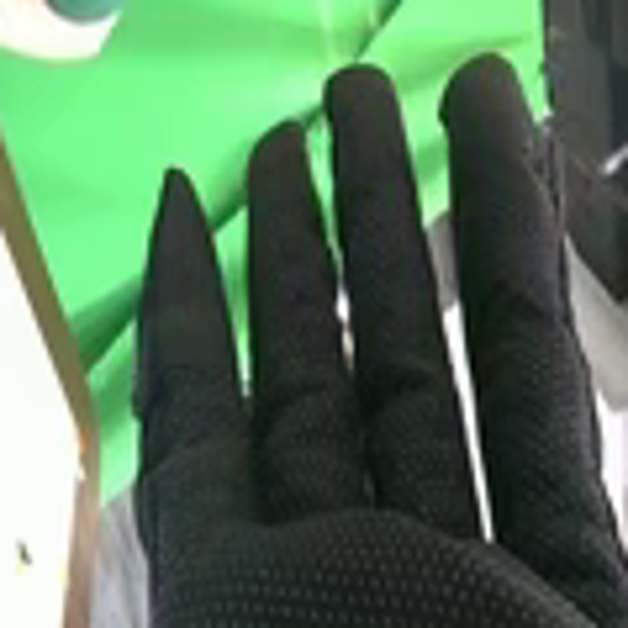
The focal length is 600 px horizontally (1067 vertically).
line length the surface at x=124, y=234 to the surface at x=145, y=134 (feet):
0.5
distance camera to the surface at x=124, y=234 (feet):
4.4
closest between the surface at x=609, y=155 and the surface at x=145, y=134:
surface at x=145, y=134
